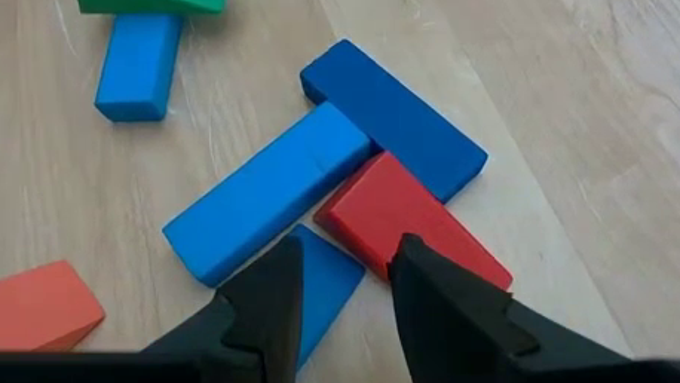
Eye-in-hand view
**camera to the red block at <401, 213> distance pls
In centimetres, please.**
15.3

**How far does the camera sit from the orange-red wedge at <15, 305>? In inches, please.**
5.9

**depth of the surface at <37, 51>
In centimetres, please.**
21.1

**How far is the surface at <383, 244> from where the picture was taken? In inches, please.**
5.9

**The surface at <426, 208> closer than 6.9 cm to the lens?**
No

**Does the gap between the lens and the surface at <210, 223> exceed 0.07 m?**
Yes

